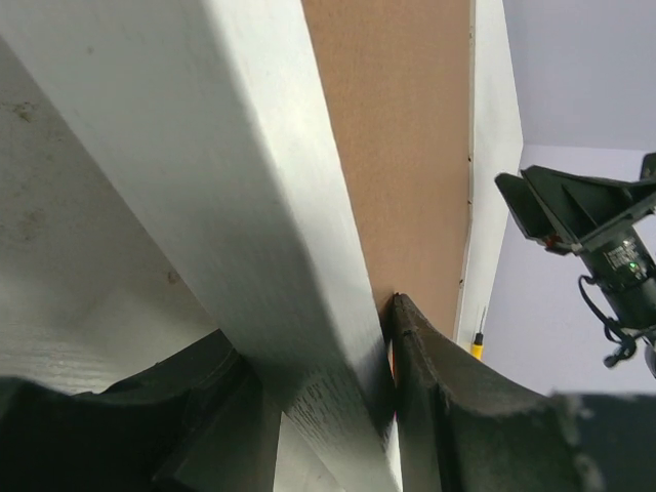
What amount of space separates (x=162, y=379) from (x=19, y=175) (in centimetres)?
9.1

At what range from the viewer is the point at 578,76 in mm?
683

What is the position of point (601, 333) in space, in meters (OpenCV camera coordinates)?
(0.491, 0.158, 0.765)

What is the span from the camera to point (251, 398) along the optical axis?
0.094m

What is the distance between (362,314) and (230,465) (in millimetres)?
38

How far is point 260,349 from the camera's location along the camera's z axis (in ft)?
0.306

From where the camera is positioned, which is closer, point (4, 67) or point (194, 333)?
point (4, 67)

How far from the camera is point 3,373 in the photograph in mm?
135

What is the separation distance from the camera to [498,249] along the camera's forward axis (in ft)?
2.628

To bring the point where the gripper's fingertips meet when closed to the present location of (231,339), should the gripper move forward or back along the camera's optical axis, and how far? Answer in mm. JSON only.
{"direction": "back", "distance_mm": 56}

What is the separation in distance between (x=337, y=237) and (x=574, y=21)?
26.96 inches

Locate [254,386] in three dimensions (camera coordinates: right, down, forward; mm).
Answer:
(-16, 31, 97)

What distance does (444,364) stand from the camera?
84 mm

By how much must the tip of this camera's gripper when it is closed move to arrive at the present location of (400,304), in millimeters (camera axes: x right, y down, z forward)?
(18, -2, -24)

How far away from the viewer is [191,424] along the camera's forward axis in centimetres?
6.4

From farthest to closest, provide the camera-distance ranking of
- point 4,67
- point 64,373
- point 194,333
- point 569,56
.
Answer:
point 569,56 → point 194,333 → point 64,373 → point 4,67

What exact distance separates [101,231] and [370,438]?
111mm

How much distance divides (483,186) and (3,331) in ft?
1.923

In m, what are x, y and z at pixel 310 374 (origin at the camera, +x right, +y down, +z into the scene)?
(-0.004, 0.028, 0.097)

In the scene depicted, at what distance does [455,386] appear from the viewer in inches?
2.86

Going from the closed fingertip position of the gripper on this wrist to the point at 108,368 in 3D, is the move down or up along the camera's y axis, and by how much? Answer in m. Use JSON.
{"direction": "down", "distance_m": 0.026}

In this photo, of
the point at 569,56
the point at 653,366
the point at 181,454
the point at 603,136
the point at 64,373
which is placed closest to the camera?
the point at 181,454

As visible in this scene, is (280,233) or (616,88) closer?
(280,233)

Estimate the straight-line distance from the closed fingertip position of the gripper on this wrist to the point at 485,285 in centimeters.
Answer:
66.3

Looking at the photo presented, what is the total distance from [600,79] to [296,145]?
0.789 m

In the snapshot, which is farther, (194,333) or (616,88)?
(616,88)

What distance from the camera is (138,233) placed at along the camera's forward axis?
0.548 ft
